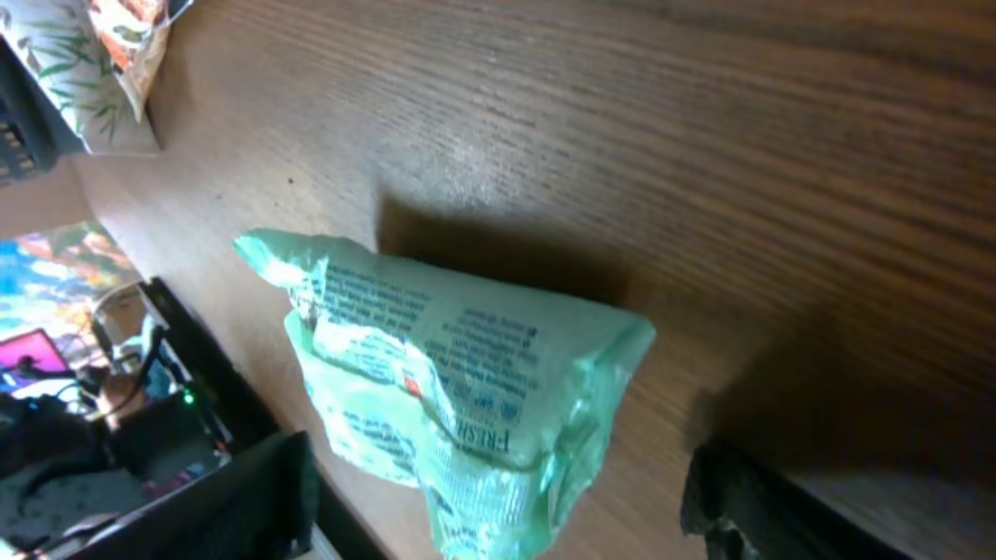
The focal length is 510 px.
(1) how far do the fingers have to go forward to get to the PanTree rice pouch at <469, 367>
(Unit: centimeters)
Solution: approx. 0.6 centimeters
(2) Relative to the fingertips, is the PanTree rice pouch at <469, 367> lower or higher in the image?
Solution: higher
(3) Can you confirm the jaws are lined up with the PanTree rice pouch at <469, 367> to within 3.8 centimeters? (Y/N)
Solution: Y
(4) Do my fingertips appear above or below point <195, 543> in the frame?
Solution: above
